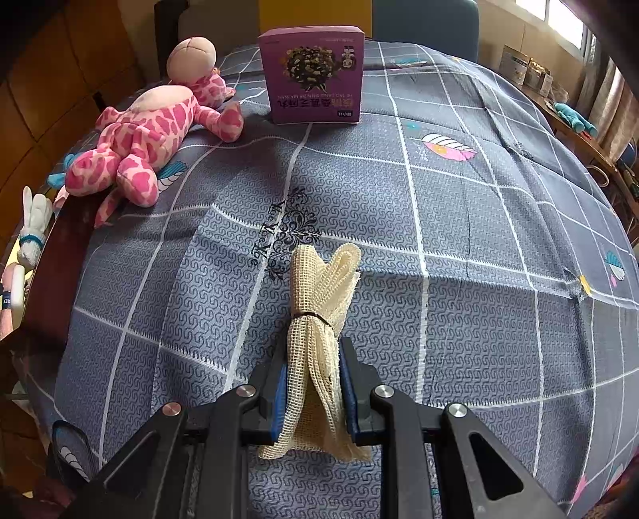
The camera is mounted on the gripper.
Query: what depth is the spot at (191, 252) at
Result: The spot at (191, 252) lies at roughly 147 mm from the camera.
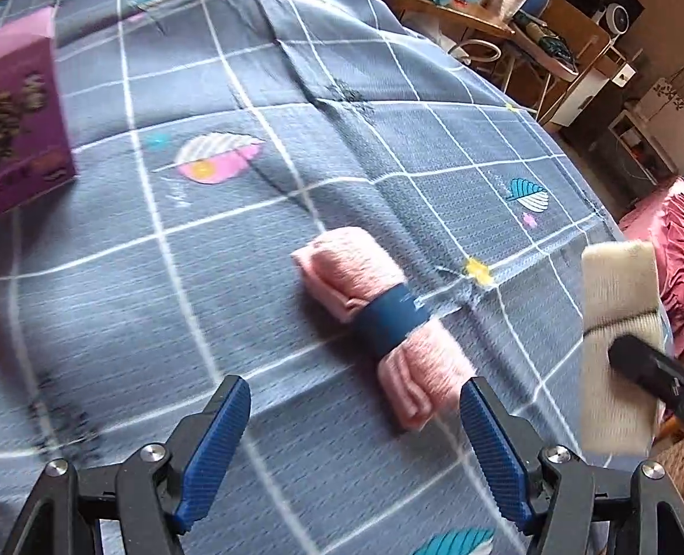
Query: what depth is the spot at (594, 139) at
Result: The spot at (594, 139) lies at roughly 1848 mm from the camera.
